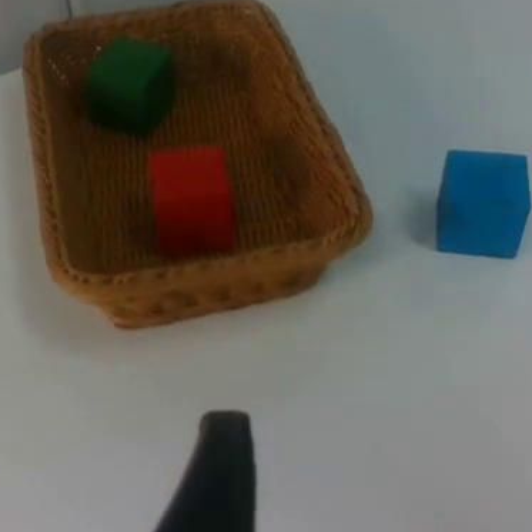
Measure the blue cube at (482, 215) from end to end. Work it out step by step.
Real size: about 6.6 cm
Edge pixels: (479, 254), (488, 153)
Apparent size = sqrt((488 - 479)^2 + (254 - 153)^2) = 101 px
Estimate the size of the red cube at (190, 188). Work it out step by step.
Real size: about 6.9 cm
Edge pixels: (187, 148), (197, 253)
Apparent size = sqrt((197 - 187)^2 + (253 - 148)^2) = 105 px
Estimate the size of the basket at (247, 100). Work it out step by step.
Real size: about 19.5 cm
Edge pixels: (37, 187), (333, 128)
Apparent size = sqrt((333 - 37)^2 + (187 - 128)^2) = 302 px
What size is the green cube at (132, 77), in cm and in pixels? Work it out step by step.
Real size: about 6.8 cm
Edge pixels: (119, 130), (141, 41)
Apparent size = sqrt((141 - 119)^2 + (130 - 41)^2) = 92 px
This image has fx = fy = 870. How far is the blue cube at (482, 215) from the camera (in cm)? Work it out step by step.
Depth = focal length * real size / apparent size = 870 * 6.6 / 101 = 56.9 cm
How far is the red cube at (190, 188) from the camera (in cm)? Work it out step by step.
Depth = focal length * real size / apparent size = 870 * 6.9 / 105 = 57.2 cm
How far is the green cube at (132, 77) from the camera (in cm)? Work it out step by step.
Depth = focal length * real size / apparent size = 870 * 6.8 / 92 = 64.3 cm
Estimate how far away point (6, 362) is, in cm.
53.6
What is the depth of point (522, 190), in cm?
54.8
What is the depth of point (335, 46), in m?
0.755
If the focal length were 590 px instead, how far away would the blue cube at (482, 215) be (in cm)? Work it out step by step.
Depth = focal length * real size / apparent size = 590 * 6.6 / 101 = 38.6 cm
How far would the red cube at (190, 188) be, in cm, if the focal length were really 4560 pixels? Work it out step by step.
Depth = focal length * real size / apparent size = 4560 * 6.9 / 105 = 299.7 cm
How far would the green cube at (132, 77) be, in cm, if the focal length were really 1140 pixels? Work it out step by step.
Depth = focal length * real size / apparent size = 1140 * 6.8 / 92 = 84.3 cm
